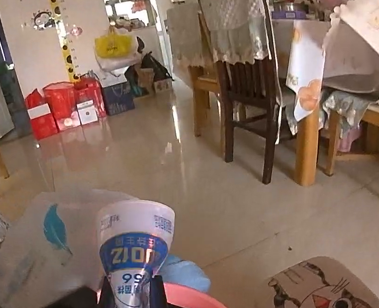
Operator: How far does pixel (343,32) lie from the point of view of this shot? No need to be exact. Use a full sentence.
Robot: Measured from the camera, pixel (343,32) is 94 centimeters away.
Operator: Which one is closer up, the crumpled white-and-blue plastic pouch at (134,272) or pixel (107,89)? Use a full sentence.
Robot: The crumpled white-and-blue plastic pouch at (134,272) and pixel (107,89) differ in depth, and the closer of them is the crumpled white-and-blue plastic pouch at (134,272).
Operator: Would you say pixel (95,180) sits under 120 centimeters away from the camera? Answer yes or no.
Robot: no
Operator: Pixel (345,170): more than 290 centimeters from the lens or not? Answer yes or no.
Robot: no
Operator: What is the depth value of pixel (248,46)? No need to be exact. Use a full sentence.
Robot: The estimated depth of pixel (248,46) from the camera is 109 centimeters.
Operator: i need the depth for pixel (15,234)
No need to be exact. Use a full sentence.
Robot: Pixel (15,234) has a depth from the camera of 16 centimeters.
